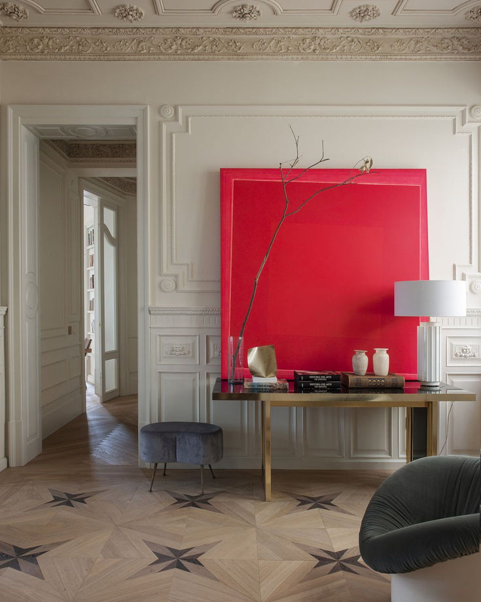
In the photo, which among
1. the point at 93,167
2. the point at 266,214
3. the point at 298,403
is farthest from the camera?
the point at 93,167

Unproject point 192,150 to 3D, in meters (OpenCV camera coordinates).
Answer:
(-0.37, -1.16, 3.92)

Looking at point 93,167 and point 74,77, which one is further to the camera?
point 93,167

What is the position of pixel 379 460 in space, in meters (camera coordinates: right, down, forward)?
(1.07, 1.22, 3.91)

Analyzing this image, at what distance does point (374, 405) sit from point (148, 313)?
1.78 metres

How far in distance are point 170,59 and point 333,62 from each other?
1.25 meters

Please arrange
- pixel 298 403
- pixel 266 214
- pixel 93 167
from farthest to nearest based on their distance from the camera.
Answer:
pixel 93 167 → pixel 266 214 → pixel 298 403

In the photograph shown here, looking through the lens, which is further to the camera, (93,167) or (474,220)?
(93,167)

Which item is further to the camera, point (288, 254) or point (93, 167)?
point (93, 167)

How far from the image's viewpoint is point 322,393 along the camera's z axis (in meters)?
3.24

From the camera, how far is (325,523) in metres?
2.94

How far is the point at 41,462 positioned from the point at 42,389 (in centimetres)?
103

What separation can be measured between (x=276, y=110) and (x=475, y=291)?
205cm

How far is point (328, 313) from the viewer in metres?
3.83

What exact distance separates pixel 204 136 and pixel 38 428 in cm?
275

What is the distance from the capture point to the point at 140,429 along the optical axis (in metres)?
3.70

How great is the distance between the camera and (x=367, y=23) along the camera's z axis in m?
3.85

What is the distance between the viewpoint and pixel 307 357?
3.82m

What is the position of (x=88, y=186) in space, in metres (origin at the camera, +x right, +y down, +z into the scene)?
(-1.86, -1.40, 6.25)

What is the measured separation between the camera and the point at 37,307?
430cm

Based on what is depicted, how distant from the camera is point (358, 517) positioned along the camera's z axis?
3023mm

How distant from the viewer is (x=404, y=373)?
380cm

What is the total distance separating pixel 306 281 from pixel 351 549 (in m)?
1.88
